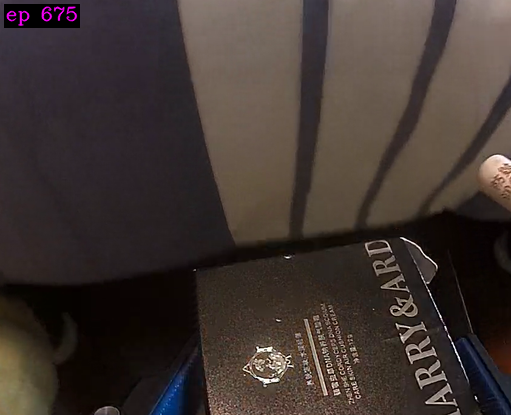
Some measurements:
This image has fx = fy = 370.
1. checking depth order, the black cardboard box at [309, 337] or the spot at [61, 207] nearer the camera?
the black cardboard box at [309, 337]
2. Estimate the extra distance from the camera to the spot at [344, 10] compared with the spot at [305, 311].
0.022 m
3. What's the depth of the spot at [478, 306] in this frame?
0.485 m
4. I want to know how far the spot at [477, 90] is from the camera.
0.153 m
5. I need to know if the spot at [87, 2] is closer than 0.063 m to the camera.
no
